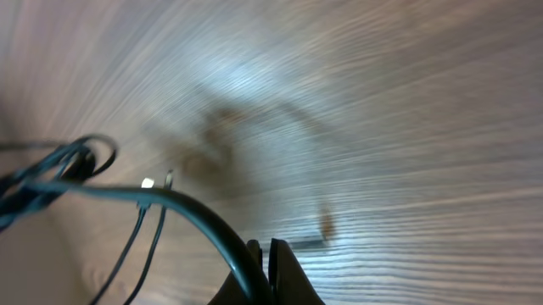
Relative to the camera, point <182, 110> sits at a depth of 35.0cm.
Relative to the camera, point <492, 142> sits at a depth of 18.2cm.
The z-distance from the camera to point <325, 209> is 27.4cm.
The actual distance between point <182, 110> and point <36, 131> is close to 60.6cm.
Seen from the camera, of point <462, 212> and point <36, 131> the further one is point <36, 131>.
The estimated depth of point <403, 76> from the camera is 20.0cm.
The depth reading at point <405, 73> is 19.9cm.
